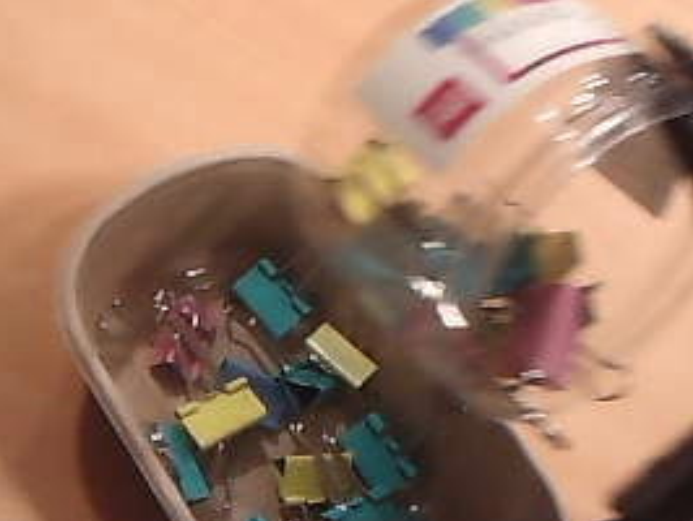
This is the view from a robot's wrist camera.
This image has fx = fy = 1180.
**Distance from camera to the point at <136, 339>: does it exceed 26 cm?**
Yes

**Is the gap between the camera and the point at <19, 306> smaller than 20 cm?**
No

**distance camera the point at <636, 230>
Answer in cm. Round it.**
It's roughly 28 cm from the lens.

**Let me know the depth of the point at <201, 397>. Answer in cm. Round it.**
Roughly 40 cm from the viewpoint.

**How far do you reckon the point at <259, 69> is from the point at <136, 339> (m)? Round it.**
Somewhere around 0.13 m.

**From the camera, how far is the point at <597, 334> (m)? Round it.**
Close to 0.29 m.

